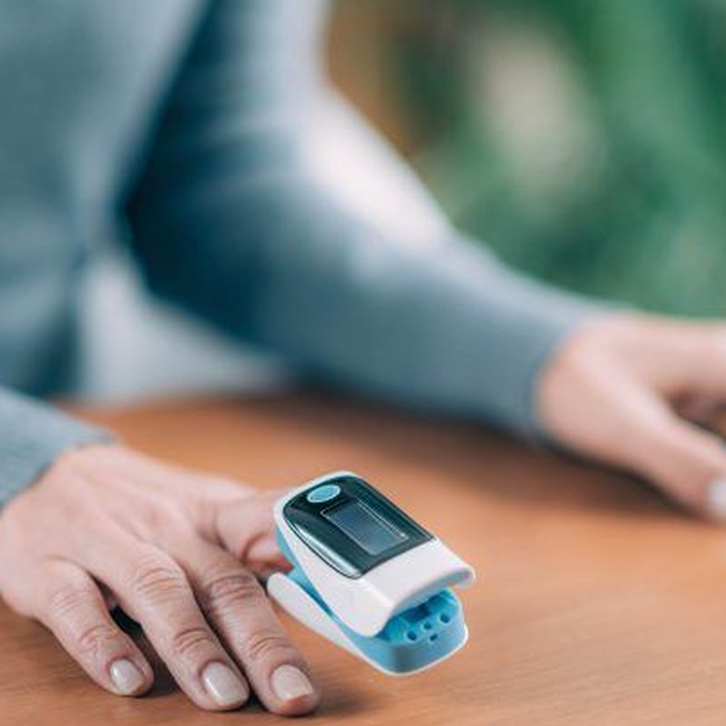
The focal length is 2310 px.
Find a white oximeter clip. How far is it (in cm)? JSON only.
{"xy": [369, 575], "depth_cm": 57.7}
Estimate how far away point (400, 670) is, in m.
0.585
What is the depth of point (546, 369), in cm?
80.4
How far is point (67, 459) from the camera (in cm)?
66.4
